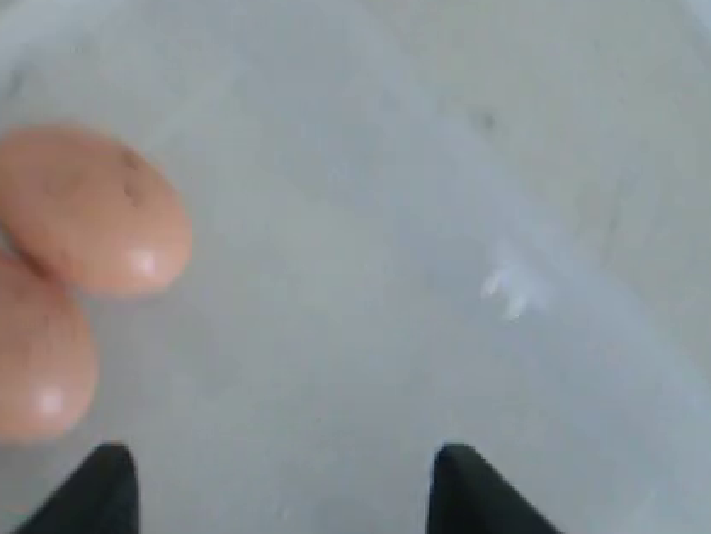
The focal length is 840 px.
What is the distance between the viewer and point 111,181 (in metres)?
0.21

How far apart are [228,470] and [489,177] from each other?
14.7cm

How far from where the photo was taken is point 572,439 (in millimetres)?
322

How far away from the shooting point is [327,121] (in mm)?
295

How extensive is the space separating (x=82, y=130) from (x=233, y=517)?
12.7cm

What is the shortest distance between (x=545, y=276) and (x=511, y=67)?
3.28 inches

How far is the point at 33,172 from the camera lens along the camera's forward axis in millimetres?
204

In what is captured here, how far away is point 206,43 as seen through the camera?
0.28 m

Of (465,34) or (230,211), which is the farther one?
(465,34)

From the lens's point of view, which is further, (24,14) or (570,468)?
(570,468)

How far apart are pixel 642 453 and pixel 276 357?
0.513 feet

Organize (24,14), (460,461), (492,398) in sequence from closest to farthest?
(460,461)
(24,14)
(492,398)

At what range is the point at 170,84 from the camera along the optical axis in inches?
10.65

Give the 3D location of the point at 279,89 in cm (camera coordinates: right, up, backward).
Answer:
(-2.6, 6.1, -28.8)

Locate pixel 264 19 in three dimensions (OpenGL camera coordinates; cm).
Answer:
(-3.1, 8.5, -29.0)

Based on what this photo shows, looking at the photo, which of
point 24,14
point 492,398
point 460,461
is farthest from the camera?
point 492,398

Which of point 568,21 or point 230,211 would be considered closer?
point 230,211

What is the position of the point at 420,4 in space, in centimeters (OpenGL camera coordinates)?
(2.4, 9.9, -32.1)

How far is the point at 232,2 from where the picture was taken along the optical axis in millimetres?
285

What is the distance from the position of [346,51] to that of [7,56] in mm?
116

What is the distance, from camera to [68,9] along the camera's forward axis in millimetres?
259

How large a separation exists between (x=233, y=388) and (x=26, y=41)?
125 mm

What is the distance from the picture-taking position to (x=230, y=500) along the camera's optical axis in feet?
0.85
